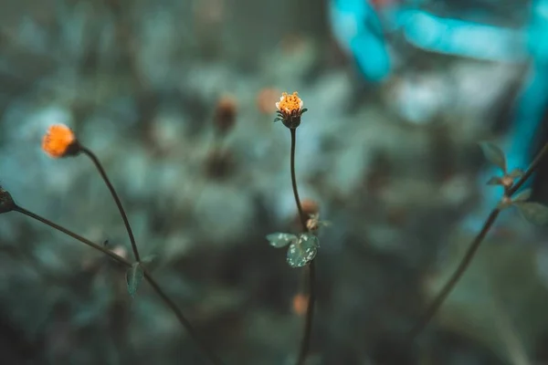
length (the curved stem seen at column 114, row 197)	0.04 m
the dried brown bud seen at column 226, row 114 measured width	0.01 m
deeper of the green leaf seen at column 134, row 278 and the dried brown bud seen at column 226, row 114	the dried brown bud
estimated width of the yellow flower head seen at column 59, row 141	0.01 m
